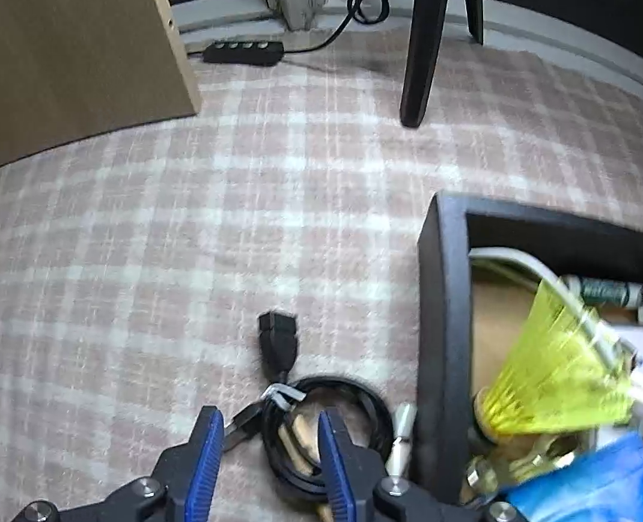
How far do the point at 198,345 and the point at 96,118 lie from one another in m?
0.224

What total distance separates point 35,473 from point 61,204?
0.661ft

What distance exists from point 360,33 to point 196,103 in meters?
0.155

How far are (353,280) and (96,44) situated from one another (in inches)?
9.83

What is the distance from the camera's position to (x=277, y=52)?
27.0 cm

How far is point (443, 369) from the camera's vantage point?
0.446 ft

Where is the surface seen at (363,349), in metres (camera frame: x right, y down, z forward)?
(0.022, 0.044, 0.184)

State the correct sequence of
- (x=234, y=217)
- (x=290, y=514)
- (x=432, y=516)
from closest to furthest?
(x=432, y=516) < (x=290, y=514) < (x=234, y=217)

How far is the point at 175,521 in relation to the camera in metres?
0.058

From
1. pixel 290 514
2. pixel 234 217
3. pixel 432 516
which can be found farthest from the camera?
pixel 234 217

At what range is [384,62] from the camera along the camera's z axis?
0.268 m

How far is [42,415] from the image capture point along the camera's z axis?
0.544ft

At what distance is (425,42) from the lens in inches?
7.58

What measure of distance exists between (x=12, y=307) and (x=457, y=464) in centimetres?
29.8

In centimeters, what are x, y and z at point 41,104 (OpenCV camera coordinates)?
(-23.0, -15.0, 23.2)

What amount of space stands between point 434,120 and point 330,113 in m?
0.074

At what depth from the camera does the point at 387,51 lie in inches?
10.75

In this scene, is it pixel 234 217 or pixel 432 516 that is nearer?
pixel 432 516

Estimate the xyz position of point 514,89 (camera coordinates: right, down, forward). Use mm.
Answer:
(167, -151, 259)

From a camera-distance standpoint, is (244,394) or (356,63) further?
(356,63)

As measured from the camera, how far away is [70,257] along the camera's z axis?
8.45 inches

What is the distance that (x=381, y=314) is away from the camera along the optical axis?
7.51 inches

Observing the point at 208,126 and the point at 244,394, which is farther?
the point at 208,126
